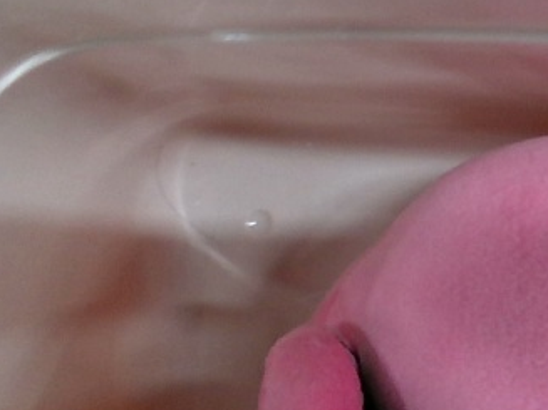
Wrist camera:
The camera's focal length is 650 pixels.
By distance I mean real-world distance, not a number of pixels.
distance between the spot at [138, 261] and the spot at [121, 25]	12 cm
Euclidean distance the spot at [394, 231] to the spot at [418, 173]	5 cm
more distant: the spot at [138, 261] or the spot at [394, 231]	The spot at [138, 261]
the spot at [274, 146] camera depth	23 cm
